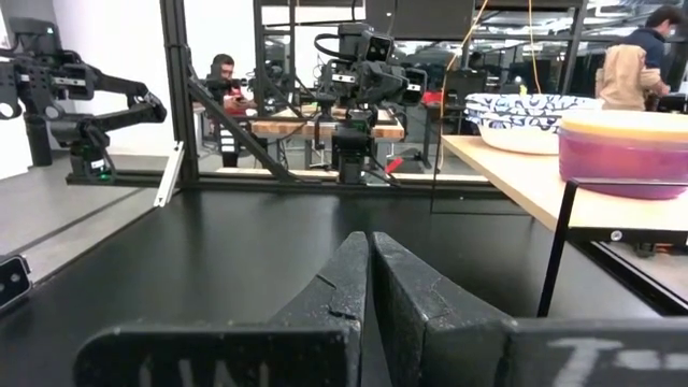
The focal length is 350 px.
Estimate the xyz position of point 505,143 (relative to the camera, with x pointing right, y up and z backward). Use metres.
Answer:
(0.229, 0.072, -0.474)

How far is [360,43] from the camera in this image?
1.966 feet

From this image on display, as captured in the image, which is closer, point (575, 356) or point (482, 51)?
point (575, 356)

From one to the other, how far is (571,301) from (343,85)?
42.4cm

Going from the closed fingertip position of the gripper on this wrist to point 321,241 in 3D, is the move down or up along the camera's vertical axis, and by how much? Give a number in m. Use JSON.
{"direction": "down", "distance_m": 0.053}

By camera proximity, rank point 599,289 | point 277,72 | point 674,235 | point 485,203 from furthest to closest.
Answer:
point 277,72 → point 485,203 → point 599,289 → point 674,235

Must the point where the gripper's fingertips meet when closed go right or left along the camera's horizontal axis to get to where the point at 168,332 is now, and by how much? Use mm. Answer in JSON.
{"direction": "left", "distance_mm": 27}

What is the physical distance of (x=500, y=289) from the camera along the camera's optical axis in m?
0.423

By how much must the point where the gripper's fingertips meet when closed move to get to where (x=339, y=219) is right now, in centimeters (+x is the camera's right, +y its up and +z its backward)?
(-0.9, -2.5, -53.6)

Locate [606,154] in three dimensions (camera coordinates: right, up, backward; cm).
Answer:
(22.8, 3.6, -29.3)

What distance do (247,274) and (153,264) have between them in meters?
0.137

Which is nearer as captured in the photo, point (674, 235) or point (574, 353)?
point (574, 353)

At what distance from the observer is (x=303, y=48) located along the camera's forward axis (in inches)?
76.53

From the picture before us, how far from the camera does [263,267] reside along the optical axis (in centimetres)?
46.8

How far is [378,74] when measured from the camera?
0.540 metres

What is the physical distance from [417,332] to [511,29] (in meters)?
2.723

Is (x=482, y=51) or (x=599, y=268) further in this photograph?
(x=482, y=51)

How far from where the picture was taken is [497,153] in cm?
48.4

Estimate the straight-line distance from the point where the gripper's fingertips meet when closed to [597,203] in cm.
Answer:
26.1

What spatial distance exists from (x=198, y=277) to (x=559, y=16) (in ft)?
8.943

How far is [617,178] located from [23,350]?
1.792 feet

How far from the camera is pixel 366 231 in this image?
0.589m

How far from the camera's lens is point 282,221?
631 millimetres

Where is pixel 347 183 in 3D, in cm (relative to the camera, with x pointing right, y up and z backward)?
(2.1, 2.9, -78.8)

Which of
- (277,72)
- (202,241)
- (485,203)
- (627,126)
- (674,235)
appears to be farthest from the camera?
(277,72)

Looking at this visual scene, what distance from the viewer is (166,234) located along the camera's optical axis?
56.9 centimetres

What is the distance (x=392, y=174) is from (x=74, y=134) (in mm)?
727
